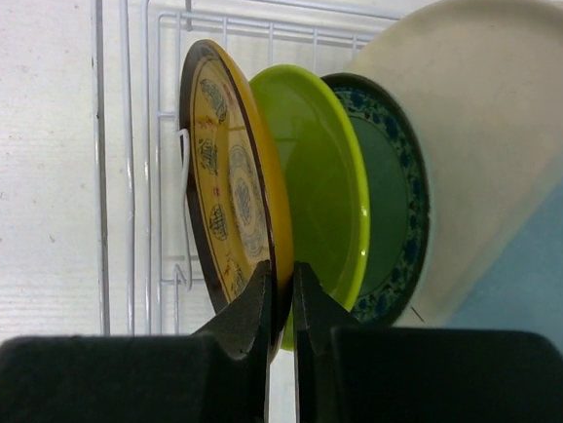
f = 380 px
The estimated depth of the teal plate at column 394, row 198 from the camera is 186 mm.
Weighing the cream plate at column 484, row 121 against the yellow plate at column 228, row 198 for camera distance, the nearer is the cream plate.
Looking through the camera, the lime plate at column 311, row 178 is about 177 mm away.
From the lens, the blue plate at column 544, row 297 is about 150 mm away.
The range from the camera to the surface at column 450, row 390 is 31 mm.
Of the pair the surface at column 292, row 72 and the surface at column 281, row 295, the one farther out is the surface at column 292, row 72.
